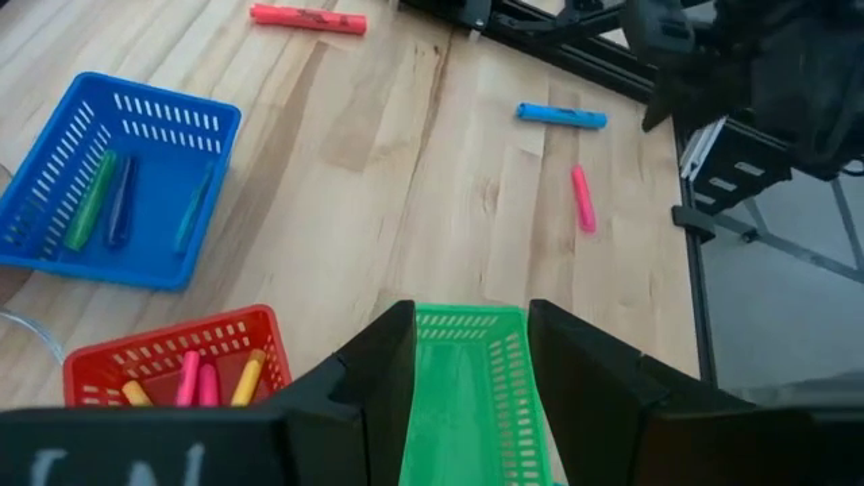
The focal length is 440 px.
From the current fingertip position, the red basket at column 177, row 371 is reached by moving 19.1 cm to the left, 13.0 cm down and 15.7 cm forward.
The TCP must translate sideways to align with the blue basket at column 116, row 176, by 26.6 cm to the left.
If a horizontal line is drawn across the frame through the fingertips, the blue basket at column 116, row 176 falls above it.
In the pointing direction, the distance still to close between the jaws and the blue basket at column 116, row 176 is 24.7 cm.
